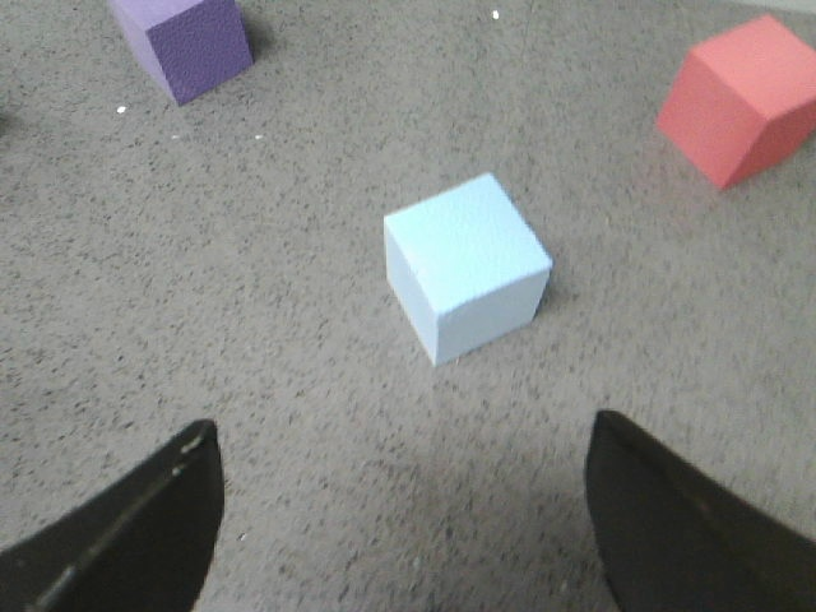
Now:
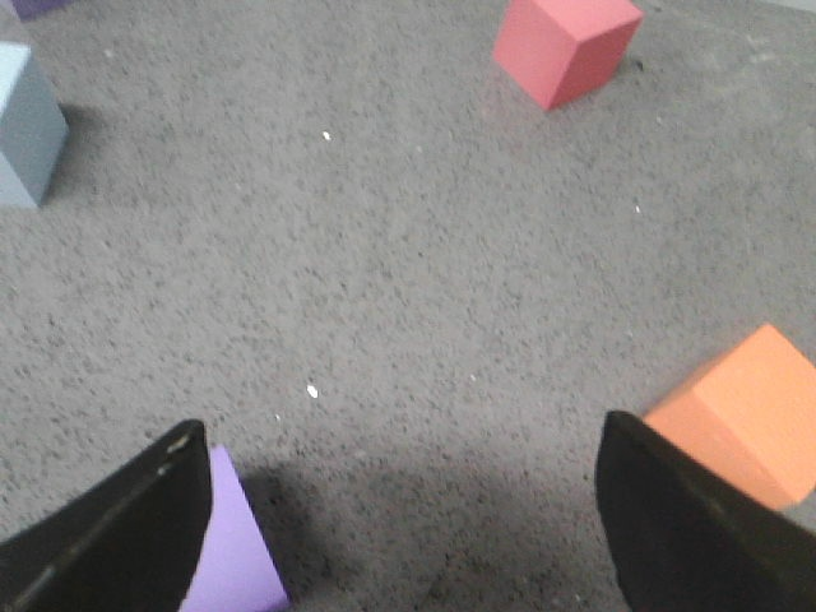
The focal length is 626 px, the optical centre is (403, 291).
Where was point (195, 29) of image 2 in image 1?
[337, 106]
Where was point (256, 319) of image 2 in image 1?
[393, 438]
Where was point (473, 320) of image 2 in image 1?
hidden
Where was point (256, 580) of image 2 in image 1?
out of view
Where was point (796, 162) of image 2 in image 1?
out of view
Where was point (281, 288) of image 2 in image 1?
[418, 403]
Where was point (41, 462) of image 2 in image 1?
hidden
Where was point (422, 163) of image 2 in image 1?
[574, 256]
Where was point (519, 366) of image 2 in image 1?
hidden
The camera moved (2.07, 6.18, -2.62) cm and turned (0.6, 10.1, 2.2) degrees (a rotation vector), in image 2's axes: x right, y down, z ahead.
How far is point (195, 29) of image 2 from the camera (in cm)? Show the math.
In image 1: (337, 106)
Lens distortion: small
With the camera's turn undone = (337, 106) rotated by (-0.6, -10.1, -2.2) degrees = (215, 111)
Disparity in y = 111 - 29 = 82 px
Pixels from centre = 111 - 291 = -180 px
Depth = (focal length · move down - pixels from centre · move ahead) / disparity = (626 · 6.18 - (-180) · (-2.62)) / 82 = (3868.68 - 471.6) / 82 = 3397.08 / 82 = 41.4 cm
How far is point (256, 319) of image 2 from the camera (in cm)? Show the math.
In image 1: (393, 438)
Lens distortion: small
With the camera's turn undone = (393, 438) rotated by (-0.6, -10.1, -2.2) degrees = (287, 450)
Disparity in y = 450 - 319 = 131 px
Pixels from centre = 450 - 291 = 159 px
Depth = (focal length · move down - pixels from centre · move ahead) / disparity = (626 · 6.18 - 159 · (-2.62)) / 131 = (3868.68 - (-416.58)) / 131 = 4285.26 / 131 = 32.7 cm
